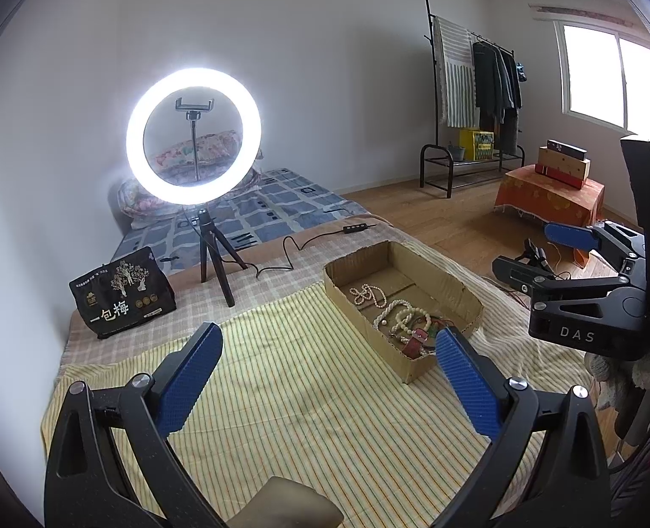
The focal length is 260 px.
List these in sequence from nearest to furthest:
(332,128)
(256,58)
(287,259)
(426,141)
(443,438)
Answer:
(443,438) < (287,259) < (256,58) < (332,128) < (426,141)

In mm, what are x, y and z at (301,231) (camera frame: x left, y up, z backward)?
(68, 94, -760)

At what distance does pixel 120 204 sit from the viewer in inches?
35.22

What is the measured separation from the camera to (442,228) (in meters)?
1.384

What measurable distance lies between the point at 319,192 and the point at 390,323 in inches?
33.04

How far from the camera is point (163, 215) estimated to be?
104.7cm

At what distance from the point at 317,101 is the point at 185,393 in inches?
74.28

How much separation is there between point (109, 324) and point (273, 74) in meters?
1.644

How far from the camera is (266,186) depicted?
4.277 ft

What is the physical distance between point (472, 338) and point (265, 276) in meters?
0.445

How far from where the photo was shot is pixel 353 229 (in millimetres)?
730

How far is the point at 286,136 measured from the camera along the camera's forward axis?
63.23 inches

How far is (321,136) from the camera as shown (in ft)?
5.610

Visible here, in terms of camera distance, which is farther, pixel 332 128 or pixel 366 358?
pixel 332 128

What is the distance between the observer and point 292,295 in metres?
0.516

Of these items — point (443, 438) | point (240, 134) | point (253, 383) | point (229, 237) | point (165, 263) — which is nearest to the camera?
point (443, 438)

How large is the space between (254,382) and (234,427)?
0.266 ft

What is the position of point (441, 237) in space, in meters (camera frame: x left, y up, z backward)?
(-0.628, 0.139, -1.309)

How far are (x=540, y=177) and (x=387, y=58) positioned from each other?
1.463 metres

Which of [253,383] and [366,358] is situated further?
[366,358]

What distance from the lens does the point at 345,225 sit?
77.5 centimetres

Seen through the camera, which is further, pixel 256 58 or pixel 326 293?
pixel 256 58

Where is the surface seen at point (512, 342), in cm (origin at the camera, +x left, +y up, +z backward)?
(-30.8, -13.3, -33.6)
